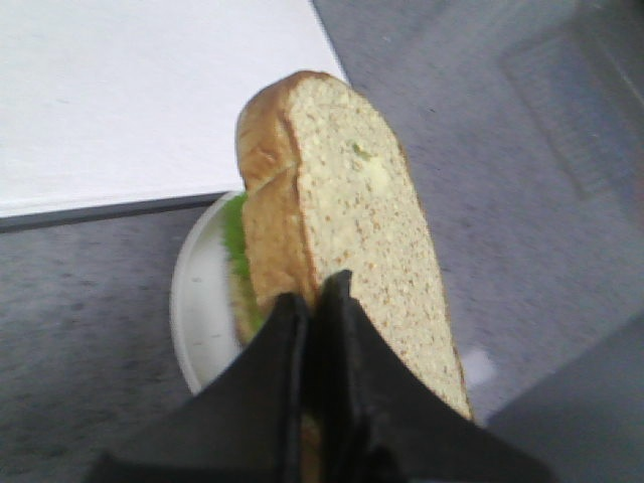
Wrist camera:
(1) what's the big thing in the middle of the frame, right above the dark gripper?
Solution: a slice of bread
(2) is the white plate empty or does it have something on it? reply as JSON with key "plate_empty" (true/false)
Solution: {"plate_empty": false}
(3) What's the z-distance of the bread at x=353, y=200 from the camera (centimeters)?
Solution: 14.9
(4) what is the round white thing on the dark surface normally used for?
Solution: It's a plate, used for holding or serving food.
